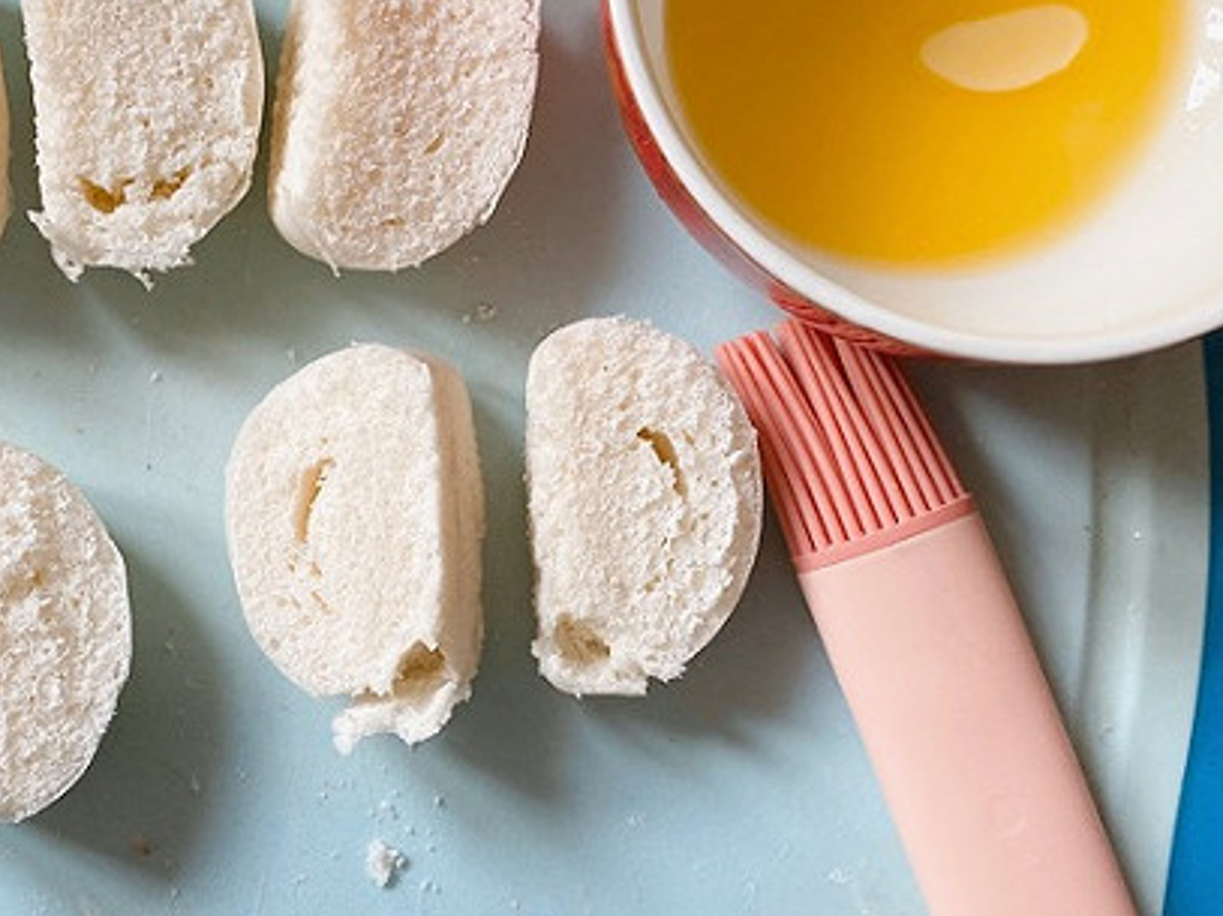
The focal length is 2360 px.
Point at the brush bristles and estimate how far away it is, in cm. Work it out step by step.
Location: (839, 439)
Endpoints: (755, 334), (908, 530)
Size in the image = √((908 − 755)² + (530 − 334)²) = 249 px
Physical size ≈ 3.9 cm
Depth = focal length × physical size / size in the image = 2360 × 3.9 / 249 = 37.0 cm
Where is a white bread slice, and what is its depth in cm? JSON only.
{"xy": [133, 67], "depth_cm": 37.2}
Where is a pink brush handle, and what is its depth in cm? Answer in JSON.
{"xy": [1026, 893], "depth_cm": 37.1}
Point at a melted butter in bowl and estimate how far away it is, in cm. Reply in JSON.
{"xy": [924, 7], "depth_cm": 36.1}
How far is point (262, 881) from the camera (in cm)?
38.5
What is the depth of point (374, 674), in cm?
36.6
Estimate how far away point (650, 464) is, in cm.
37.1
